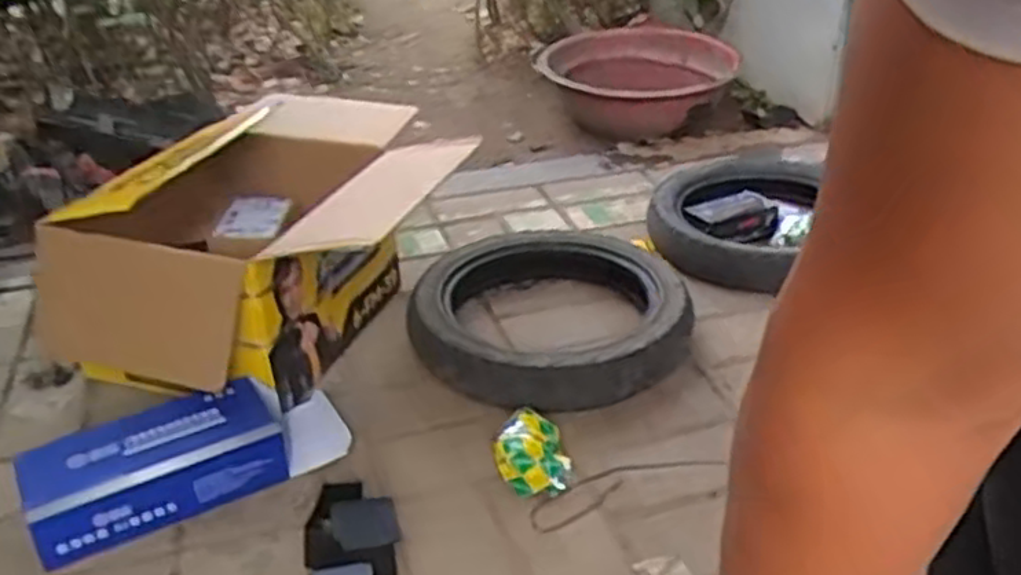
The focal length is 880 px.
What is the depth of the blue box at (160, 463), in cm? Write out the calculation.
Endpoints: (25, 517), (330, 399)
True size ≈ 33.3 cm
Size in pixels = √((330 - 25)² + (517 - 399)²) = 327 px
Distance = focal length × true size / size in pixels = 880 × 33.3 / 327 = 89.6 cm
